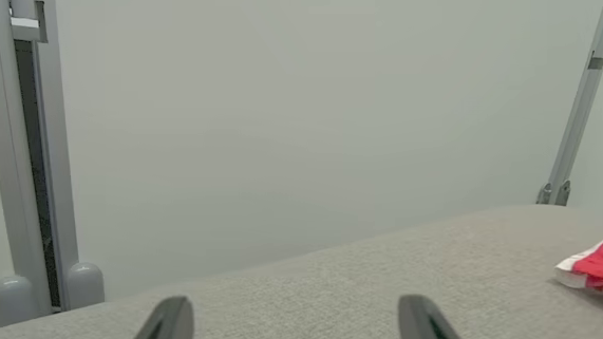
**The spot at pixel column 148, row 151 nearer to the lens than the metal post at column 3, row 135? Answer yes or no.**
no

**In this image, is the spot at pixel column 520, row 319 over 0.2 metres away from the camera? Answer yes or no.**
yes

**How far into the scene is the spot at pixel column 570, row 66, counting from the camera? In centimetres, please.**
106.1 centimetres

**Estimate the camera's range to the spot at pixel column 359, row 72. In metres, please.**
0.741 metres

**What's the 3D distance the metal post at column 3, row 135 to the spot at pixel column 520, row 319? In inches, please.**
18.6 inches

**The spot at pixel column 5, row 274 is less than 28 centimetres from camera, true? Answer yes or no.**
no

